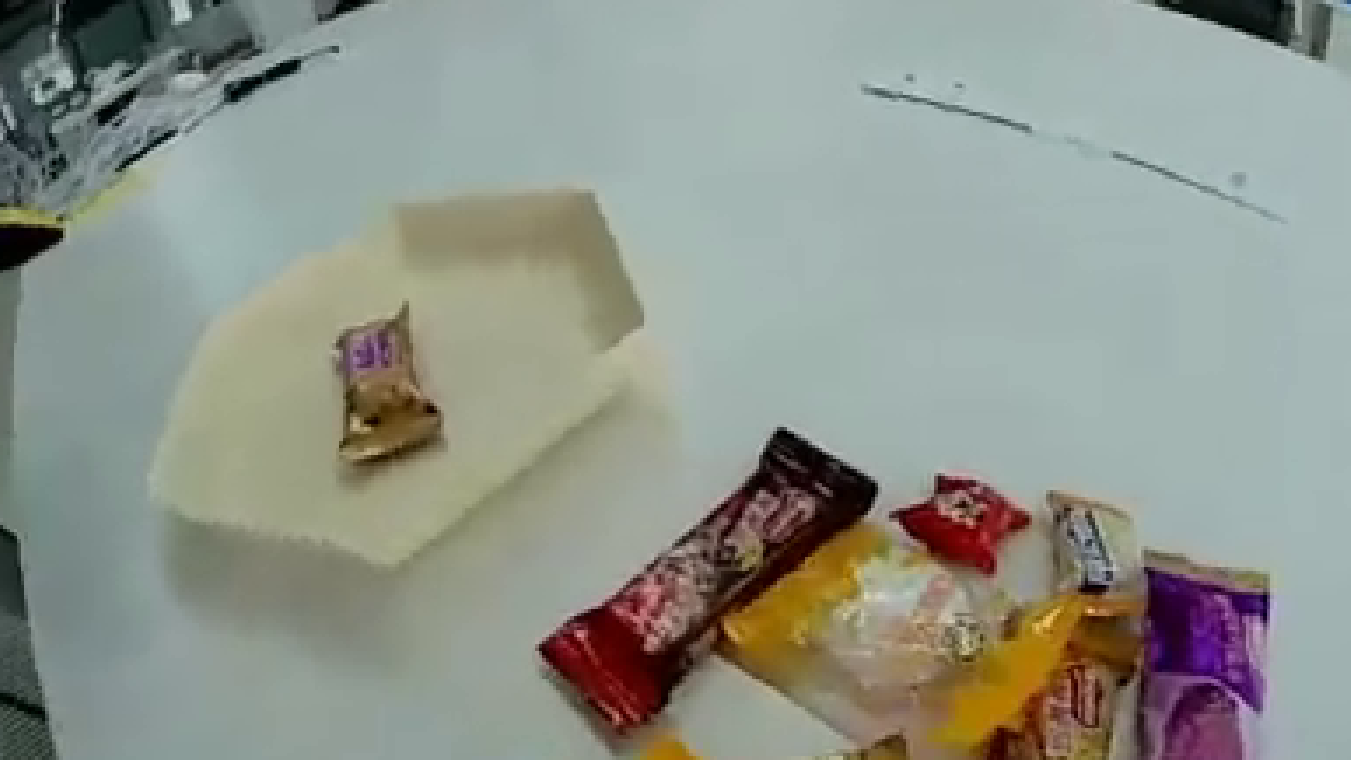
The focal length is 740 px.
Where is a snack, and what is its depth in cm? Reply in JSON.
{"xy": [628, 649], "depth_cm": 17.7}
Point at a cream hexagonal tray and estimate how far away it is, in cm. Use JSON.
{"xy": [516, 288], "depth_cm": 30.7}
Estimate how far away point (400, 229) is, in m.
0.330
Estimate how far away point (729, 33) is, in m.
0.604
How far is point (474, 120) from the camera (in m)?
0.508
